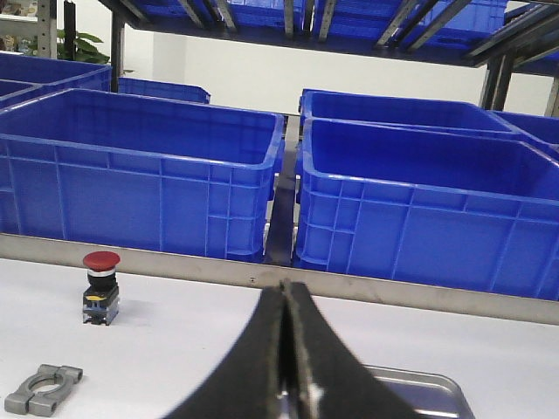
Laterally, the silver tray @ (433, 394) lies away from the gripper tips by 15 centimetres to the right.
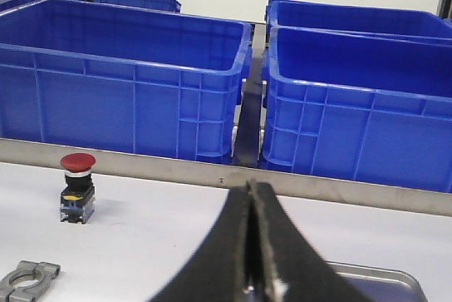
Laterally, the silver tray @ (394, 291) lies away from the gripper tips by 15 centimetres to the right.
